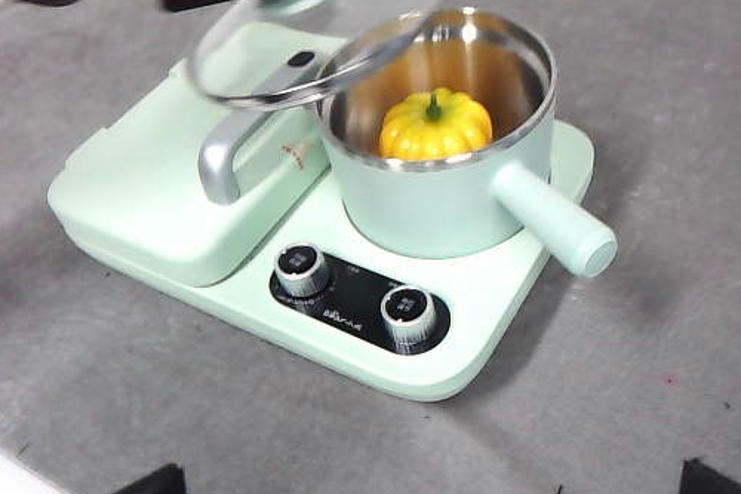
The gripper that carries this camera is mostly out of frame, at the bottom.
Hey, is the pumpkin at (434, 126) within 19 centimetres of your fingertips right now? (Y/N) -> N.
